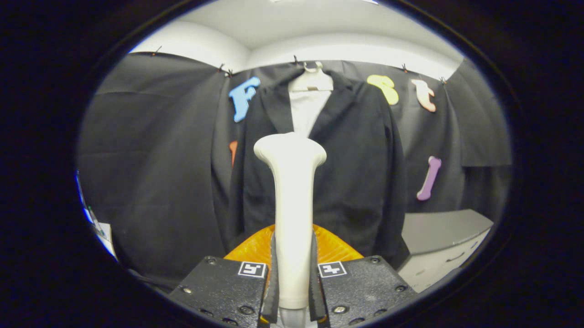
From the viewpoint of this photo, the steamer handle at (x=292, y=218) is 11.3 centimeters away.
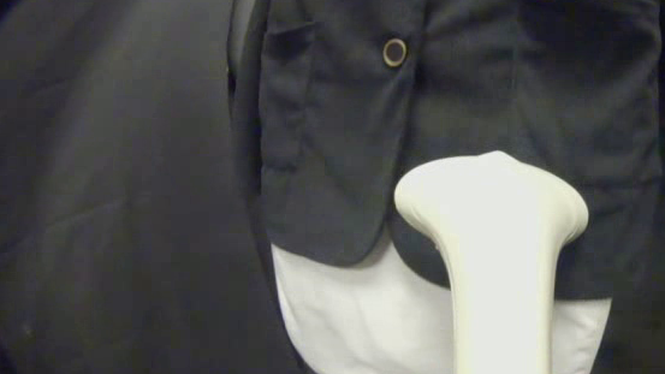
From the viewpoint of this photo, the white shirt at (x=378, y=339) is 31.2 centimeters away.
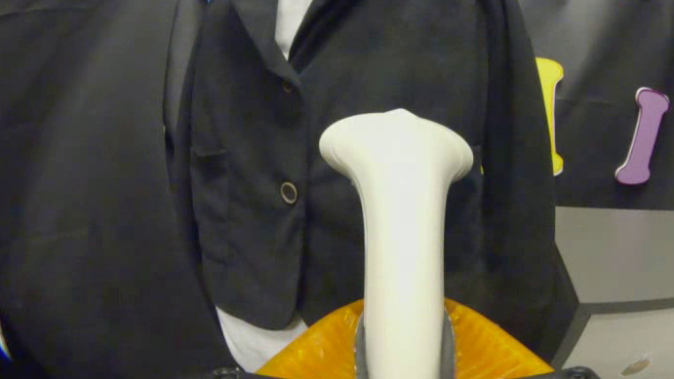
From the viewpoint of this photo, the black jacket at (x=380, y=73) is 27.3 centimeters away.
